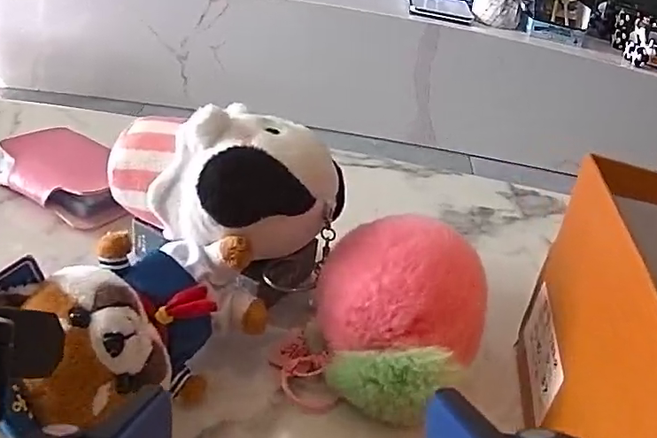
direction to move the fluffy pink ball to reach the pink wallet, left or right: left
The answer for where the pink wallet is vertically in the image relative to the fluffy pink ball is up.
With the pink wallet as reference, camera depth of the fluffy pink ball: closer.
